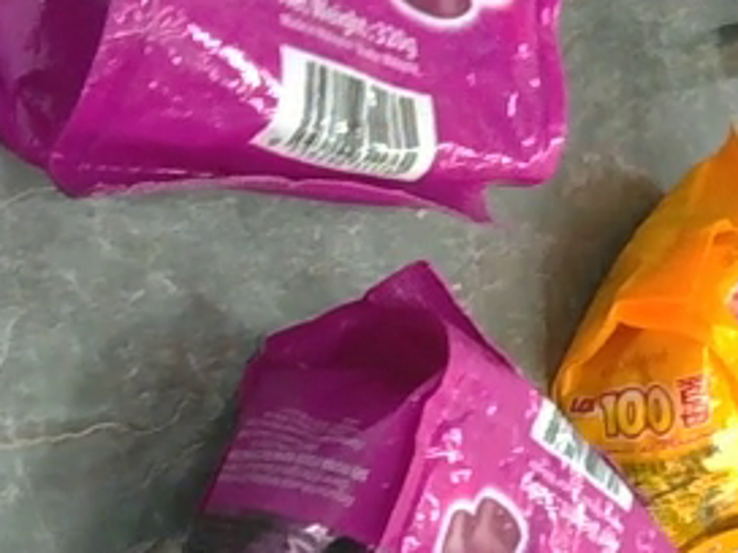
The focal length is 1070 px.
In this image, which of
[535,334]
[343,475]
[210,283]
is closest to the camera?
[343,475]

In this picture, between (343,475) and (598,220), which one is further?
(598,220)

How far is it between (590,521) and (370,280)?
0.09 metres

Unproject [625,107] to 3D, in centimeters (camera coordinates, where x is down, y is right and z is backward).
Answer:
(-6.6, 10.0, -42.0)

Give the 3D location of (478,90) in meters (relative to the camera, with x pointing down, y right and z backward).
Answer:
(-0.044, 0.027, -0.263)

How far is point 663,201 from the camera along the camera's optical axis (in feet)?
1.37

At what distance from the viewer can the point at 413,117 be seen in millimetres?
248

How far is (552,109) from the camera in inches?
10.86

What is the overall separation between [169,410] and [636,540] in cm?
12.9

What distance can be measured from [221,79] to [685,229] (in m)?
0.23

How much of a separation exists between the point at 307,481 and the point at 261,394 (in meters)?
0.04

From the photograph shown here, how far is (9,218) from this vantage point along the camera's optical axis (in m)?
0.23

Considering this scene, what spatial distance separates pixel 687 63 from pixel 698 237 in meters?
0.13

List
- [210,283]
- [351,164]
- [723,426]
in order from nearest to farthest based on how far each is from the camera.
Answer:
[351,164] < [210,283] < [723,426]

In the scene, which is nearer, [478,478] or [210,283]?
[478,478]

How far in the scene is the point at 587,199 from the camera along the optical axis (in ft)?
1.29

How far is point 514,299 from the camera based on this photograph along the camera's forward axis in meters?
0.35

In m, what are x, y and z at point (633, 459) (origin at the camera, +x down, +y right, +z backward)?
(0.062, 0.090, -0.351)

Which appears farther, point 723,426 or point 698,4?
point 698,4

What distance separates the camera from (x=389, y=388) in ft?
0.75

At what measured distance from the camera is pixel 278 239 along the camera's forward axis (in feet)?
0.91

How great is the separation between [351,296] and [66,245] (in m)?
0.09

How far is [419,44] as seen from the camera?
253mm
